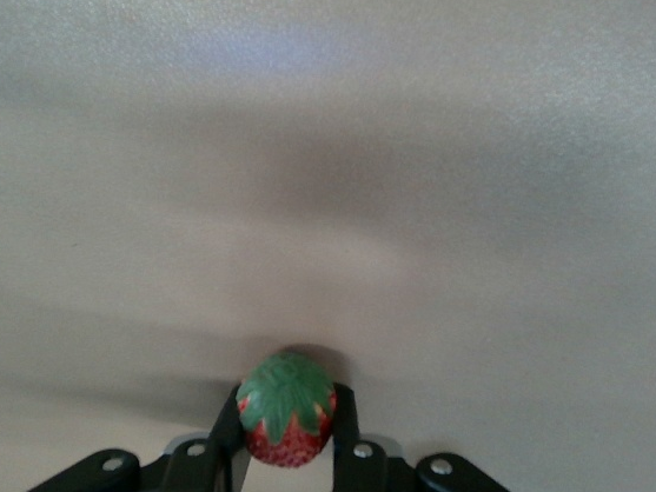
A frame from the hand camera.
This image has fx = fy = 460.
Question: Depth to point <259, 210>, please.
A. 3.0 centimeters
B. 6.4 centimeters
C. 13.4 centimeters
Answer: C

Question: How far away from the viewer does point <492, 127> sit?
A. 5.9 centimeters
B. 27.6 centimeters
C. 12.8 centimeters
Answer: C

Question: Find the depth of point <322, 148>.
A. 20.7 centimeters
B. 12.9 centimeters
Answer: B

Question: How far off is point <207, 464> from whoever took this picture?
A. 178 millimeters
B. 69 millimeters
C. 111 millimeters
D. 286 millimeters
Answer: C

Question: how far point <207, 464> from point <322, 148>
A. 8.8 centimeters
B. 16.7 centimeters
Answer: A

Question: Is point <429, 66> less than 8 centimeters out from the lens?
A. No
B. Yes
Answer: A

